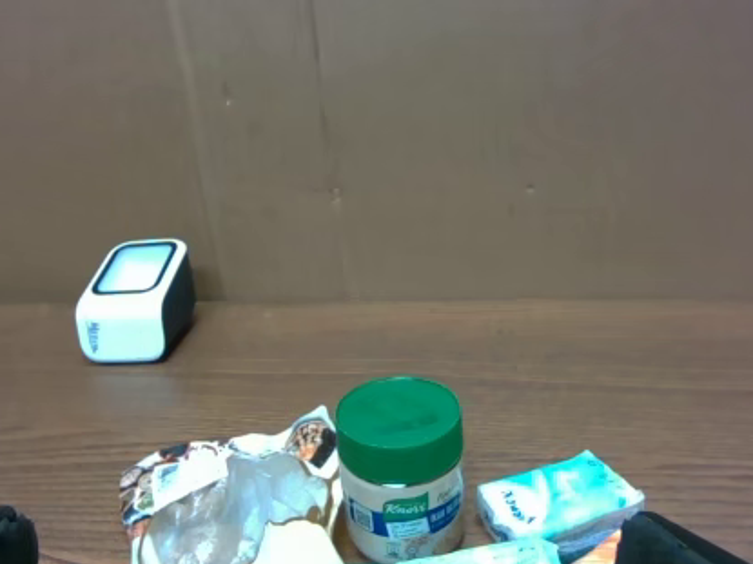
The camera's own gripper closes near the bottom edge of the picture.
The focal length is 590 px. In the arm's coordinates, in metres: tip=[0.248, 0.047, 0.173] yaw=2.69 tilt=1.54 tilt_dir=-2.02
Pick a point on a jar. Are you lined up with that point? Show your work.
Jar: pixel (398, 416)
Going straight down, the gripper lands: below the picture
Gap right in the picture ≈ 0.017 m
Gap up in the picture ≈ 0.177 m
Picture right, in the arm's axes = (cos(yaw), sin(yaw)) = (cos(2.69), sin(2.69)) = (-0.900, 0.436)
Picture up, in the arm's axes = (-sin(yaw), cos(yaw)) = (-0.436, -0.900)
Move = gap right × picture right + gap up × picture up = 0.017 × (-0.900, 0.436) + 0.177 × (-0.436, -0.900) = (-0.092, -0.152) m
New position = tip + move = (0.248, 0.047) + (-0.092, -0.152) = (0.156, -0.105) m
Distance to move = √((-0.092)² + (-0.152)²) = 0.178 m
Lined up (within 0.02 m)? 0.178 ≥ 0.02, so no
